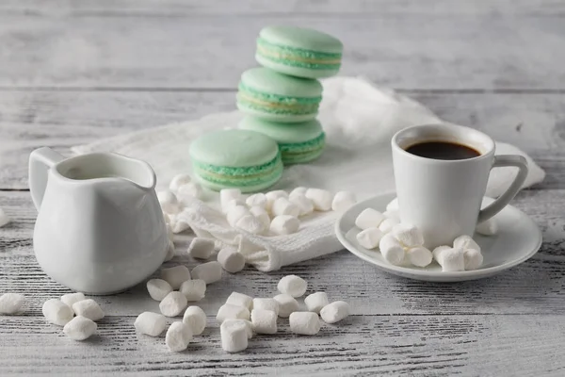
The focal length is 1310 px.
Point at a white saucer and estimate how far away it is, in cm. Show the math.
Position in the image: (493, 246)
Edges: (337, 237), (539, 248)
Size in the image = sqrt((539 - 337)^2 + (248 - 237)^2) = 202 px
Actual size ≈ 11.5 cm
Distance from the camera = focal length * actual size / size in the image = 1310 * 11.5 / 202 = 74.6 cm
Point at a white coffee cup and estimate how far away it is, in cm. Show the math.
Position in the image: (448, 182)
Edges: (396, 186), (524, 177)
Size in the image = sqrt((524 - 396)^2 + (186 - 177)^2) = 128 px
Actual size ≈ 7.2 cm
Distance from the camera = focal length * actual size / size in the image = 1310 * 7.2 / 128 = 73.7 cm
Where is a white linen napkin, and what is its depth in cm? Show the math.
Position in the image: (332, 172)
Edges: (72, 149), (528, 156)
Size in the image = sqrt((528 - 72)^2 + (156 - 149)^2) = 456 px
Actual size ≈ 31.9 cm
Distance from the camera = focal length * actual size / size in the image = 1310 * 31.9 / 456 = 91.6 cm
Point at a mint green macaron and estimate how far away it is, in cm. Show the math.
Position in the image: (235, 160)
Edges: (190, 156), (282, 164)
Size in the image = sqrt((282 - 190)^2 + (164 - 156)^2) = 92 px
Actual size ≈ 6.0 cm
Distance from the camera = focal length * actual size / size in the image = 1310 * 6.0 / 92 = 85.4 cm
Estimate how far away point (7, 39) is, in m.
1.216
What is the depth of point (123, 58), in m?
1.166
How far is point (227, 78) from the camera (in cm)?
111.4
